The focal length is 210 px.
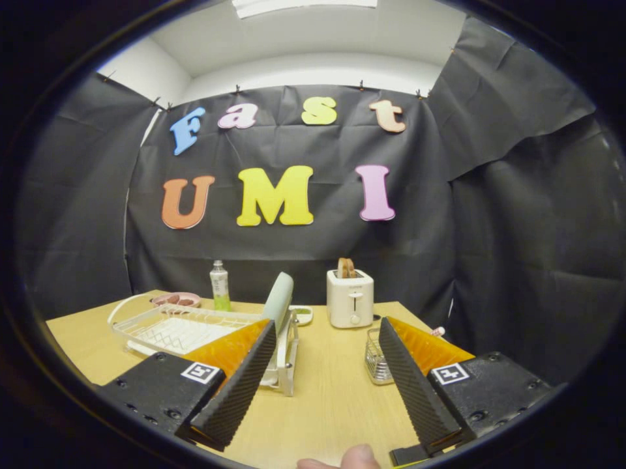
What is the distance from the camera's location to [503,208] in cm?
52.8

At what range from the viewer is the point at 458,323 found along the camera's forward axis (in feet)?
2.453

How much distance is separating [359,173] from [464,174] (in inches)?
20.53

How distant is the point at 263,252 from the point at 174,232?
496mm

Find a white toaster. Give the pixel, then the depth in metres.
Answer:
(350, 298), 0.530 metres

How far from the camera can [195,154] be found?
0.926 m

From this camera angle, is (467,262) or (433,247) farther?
(433,247)

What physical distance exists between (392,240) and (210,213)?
85.9 cm

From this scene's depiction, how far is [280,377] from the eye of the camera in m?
0.238

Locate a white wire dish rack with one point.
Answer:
[182,329]

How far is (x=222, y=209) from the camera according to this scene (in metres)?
0.910

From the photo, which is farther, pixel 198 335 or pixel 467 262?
pixel 467 262

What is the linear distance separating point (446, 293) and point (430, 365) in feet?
3.378

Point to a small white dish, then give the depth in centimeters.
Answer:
(302,314), 63.7 centimeters

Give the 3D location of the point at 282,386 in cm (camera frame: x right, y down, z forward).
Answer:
(-5.6, 26.7, 23.7)

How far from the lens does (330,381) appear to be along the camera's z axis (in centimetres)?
27.4

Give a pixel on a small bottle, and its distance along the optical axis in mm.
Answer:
(219, 286), 615 mm

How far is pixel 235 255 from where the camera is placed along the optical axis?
89.2cm

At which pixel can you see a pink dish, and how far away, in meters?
(177, 299), 0.680 meters

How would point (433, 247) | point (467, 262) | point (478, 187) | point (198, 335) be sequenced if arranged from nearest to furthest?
point (198, 335) → point (478, 187) → point (467, 262) → point (433, 247)

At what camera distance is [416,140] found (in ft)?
3.075

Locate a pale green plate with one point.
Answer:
[278, 300]

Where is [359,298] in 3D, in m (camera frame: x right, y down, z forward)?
(0.122, 0.197, 0.528)
